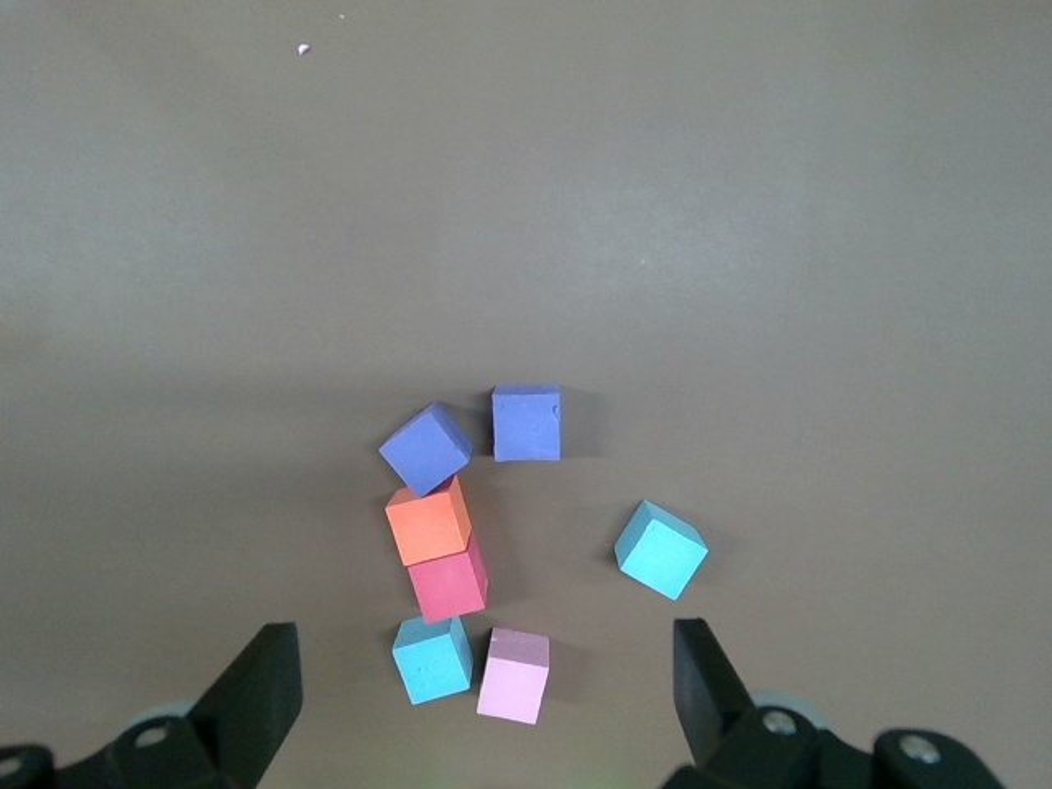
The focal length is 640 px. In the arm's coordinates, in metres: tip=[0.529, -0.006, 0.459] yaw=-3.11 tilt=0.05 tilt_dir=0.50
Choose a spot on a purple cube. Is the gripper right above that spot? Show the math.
Purple cube: pixel (528, 411)
Where the gripper would land: (534, 401)
Error right in the picture ≈ -0.005 m
Error up in the picture ≈ -0.009 m
Picture right, in the arm's axes = (cos(yaw), sin(yaw)) = (cos(-3.11), sin(-3.11)) = (-1.000, -0.032)
Picture up, in the arm's axes = (-sin(yaw), cos(yaw)) = (0.032, -1.000)
Move = error right × picture right + error up × picture up = -0.005 × (-1.000, -0.032) + (-0.009) × (0.032, -1.000) = (0.005, 0.009) m
Goal = tip + move = (0.529, -0.006) + (0.005, 0.009) = (0.534, 0.003) m
Distance to move = √(0.005² + 0.009²) = 0.010 m
Lined up (within 0.02 m)? 0.010 < 0.02, so yes
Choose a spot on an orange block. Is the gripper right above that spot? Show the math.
Orange block: pixel (429, 525)
Where the gripper would land: (534, 401)
Error right in the picture ≈ -0.097 m
Error up in the picture ≈ -0.114 m
Picture right, in the arm's axes = (cos(yaw), sin(yaw)) = (cos(-3.11), sin(-3.11)) = (-1.000, -0.032)
Picture up, in the arm's axes = (-sin(yaw), cos(yaw)) = (0.032, -1.000)
Move = error right × picture right + error up × picture up = -0.097 × (-1.000, -0.032) + (-0.114) × (0.032, -1.000) = (0.093, 0.117) m
Goal = tip + move = (0.529, -0.006) + (0.093, 0.117) = (0.622, 0.111) m
Distance to move = √(0.093² + 0.117²) = 0.149 m
Lined up (within 0.02 m)? 0.149 ≥ 0.02, so no
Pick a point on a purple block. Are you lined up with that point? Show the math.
Purple block: pixel (429, 447)
Where the gripper would land: (534, 401)
Error right in the picture ≈ -0.093 m
Error up in the picture ≈ -0.040 m
Picture right, in the arm's axes = (cos(yaw), sin(yaw)) = (cos(-3.11), sin(-3.11)) = (-1.000, -0.032)
Picture up, in the arm's axes = (-sin(yaw), cos(yaw)) = (0.032, -1.000)
Move = error right × picture right + error up × picture up = -0.093 × (-1.000, -0.032) + (-0.040) × (0.032, -1.000) = (0.092, 0.043) m
Goal = tip + move = (0.529, -0.006) + (0.092, 0.043) = (0.621, 0.037) m
Distance to move = √(0.092² + 0.043²) = 0.102 m
Lined up (within 0.02 m)? 0.102 ≥ 0.02, so no
